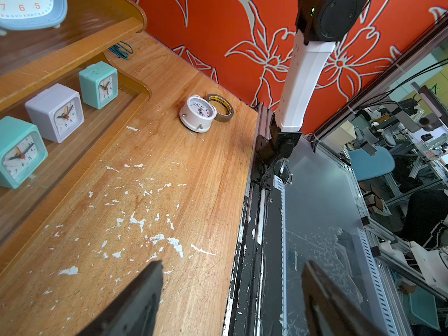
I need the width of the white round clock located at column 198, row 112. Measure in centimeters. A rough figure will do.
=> Roughly 8 cm.
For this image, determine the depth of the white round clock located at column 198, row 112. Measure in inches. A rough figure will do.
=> Roughly 19 in.
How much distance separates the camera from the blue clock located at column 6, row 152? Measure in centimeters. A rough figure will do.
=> Roughly 21 cm.
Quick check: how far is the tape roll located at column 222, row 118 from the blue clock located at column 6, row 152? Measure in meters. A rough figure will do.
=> Roughly 0.44 m.
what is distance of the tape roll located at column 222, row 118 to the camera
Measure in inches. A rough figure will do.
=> Roughly 23 in.
